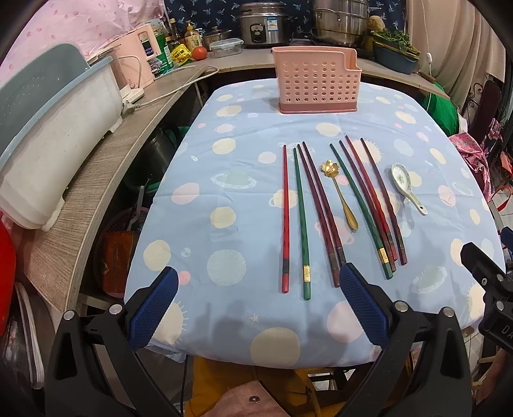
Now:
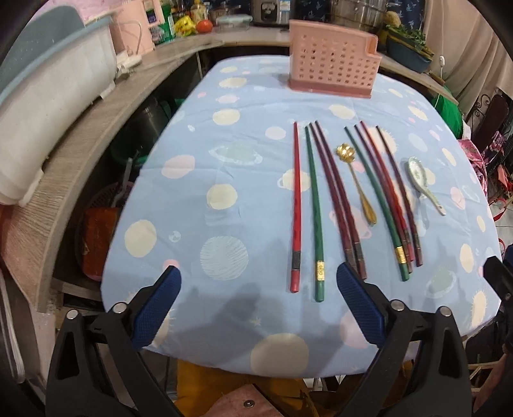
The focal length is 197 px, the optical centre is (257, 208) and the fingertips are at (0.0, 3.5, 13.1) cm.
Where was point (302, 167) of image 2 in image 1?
[290, 186]
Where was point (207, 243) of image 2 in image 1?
[212, 256]
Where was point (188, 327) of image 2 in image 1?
[197, 327]
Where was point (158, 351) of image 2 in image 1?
[173, 349]
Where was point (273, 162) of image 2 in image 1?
[265, 184]
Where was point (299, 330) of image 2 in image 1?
[291, 325]
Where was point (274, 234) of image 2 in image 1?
[267, 245]
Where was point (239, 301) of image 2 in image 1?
[239, 302]
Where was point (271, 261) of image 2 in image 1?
[265, 268]
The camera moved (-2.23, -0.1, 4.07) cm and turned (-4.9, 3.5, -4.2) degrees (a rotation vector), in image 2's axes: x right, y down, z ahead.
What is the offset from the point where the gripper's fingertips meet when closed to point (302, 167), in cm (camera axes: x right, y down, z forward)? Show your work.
Same point in image 1: (290, 186)
Lens distortion: small
Corrected for the turn = (290, 186) rotated by (4.9, -3.5, 4.2) degrees = (280, 171)
Disparity in x = 280 - 302 = -22 px
Pixels from centre = 280 - 257 = 23 px
Depth = (focal length * move right - pixels from centre * move ahead) / disparity = (197 * (-2.23) - 23 * 4.07) / (-22) = (-439.31 - 93.61) / (-22) = -532.92 / (-22) = 24.2 cm
Right of the camera: about 5.7 cm
Down from the camera: about -5.1 cm
Offset = (right, down, depth) - fingertips = (5.7, -5.1, 24.2) - (0.0, 3.5, 13.1) = (5.7, -8.6, 11.1) cm
Would the fingertips close on that exact spot? no
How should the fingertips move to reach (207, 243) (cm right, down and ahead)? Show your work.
Same point in image 1: (212, 256)
Lens distortion: small
Corrected for the turn = (212, 256) rotated by (4.9, -3.5, 4.2) degrees = (197, 235)
Disparity in x = 197 - 207 = -10 px
Pixels from centre = 197 - 257 = -60 px
Depth = (focal length * move right - pixels from centre * move ahead) / disparity = (197 * (-2.23) - (-60) * 4.07) / (-10) = (-439.31 - (-244.2)) / (-10) = -195.11 / (-10) = 19.5 cm
Right of the camera: about -5.1 cm
Down from the camera: about 3.6 cm
Offset = (right, down, depth) - fingertips = (-5.1, 3.6, 19.5) - (0.0, 3.5, 13.1) = (-5.1, 0.1, 6.4) cm
Would the fingertips close on that exact spot? no
